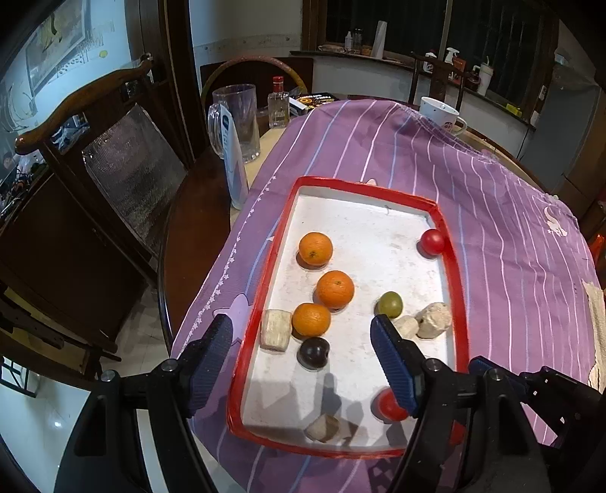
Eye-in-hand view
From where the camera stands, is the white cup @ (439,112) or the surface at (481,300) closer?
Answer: The surface at (481,300).
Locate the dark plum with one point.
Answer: (313,352)
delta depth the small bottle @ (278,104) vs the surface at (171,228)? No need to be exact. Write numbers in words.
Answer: One hundred forty-nine millimetres.
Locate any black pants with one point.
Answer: Not visible.
